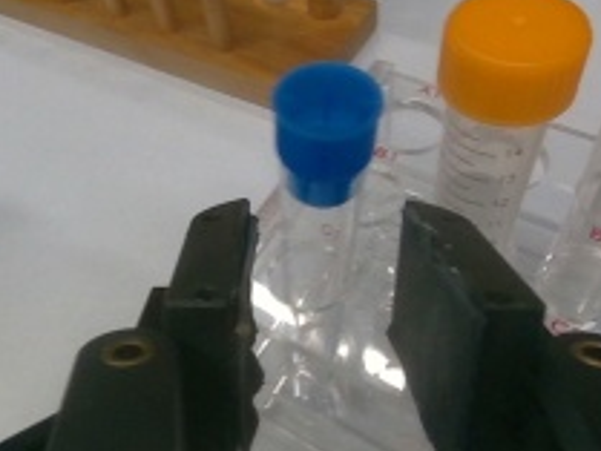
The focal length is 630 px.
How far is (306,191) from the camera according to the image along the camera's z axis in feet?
0.325

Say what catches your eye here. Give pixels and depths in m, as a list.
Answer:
- orange-capped tube (513, 116): 0.093 m
- blue-capped tube (323, 185): 0.097 m

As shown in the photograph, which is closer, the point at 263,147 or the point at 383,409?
the point at 383,409

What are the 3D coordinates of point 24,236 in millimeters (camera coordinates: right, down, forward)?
(-103, 4, 228)

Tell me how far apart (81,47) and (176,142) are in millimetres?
86

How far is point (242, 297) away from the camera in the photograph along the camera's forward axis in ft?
0.260

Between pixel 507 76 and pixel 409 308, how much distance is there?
3.7 centimetres

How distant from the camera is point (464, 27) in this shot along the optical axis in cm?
9.3

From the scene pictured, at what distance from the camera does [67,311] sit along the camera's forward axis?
20.7 centimetres

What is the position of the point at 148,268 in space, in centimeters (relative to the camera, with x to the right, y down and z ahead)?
(-5.4, 1.5, 21.6)

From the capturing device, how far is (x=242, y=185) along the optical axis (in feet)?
0.776

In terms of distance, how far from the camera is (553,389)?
69mm

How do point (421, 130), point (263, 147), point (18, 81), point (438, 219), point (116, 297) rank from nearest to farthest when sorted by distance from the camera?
point (438, 219) → point (421, 130) → point (116, 297) → point (263, 147) → point (18, 81)

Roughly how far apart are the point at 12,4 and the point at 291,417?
24.8 cm

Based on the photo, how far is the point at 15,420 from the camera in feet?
0.607

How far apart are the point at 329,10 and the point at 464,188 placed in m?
0.186

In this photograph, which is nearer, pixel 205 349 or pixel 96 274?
pixel 205 349

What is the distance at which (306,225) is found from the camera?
3.48 inches
